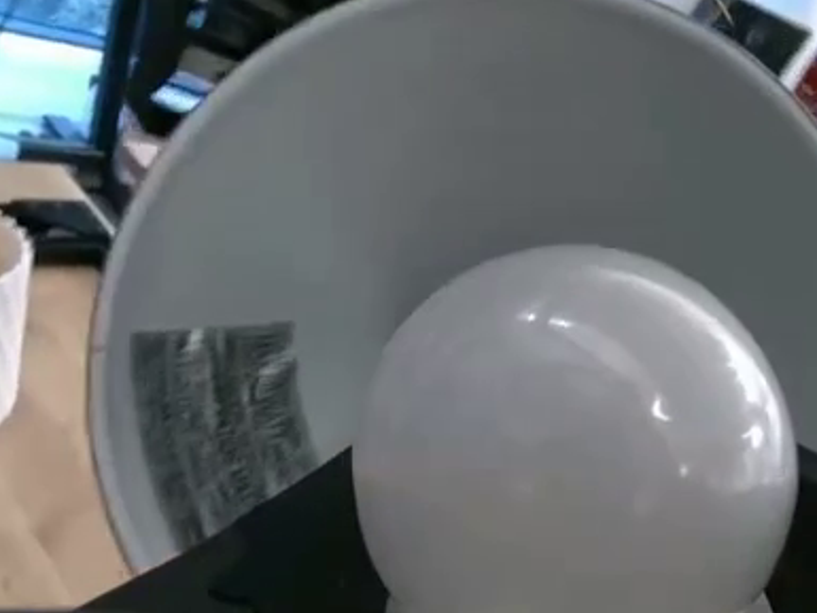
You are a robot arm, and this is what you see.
Q: Check whether the lightbulb sits less than 1.9 cm away from the jaw tips. Write 1 for yes and 0 for no.
A: 0
Q: What planar nudge makes the fingers point straight at the lamp shade? In centimetres, please. No need to be exact. Digits only. Count right and up as positive.
A: [-6, 3]
